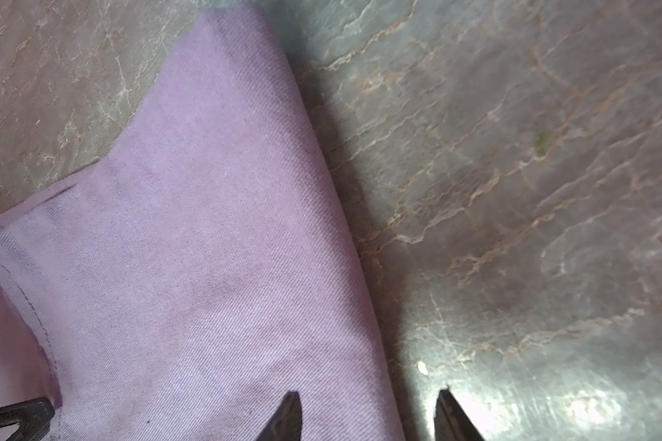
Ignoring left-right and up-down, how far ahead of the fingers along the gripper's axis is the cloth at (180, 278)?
0.072 m forward.

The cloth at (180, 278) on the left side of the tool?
yes

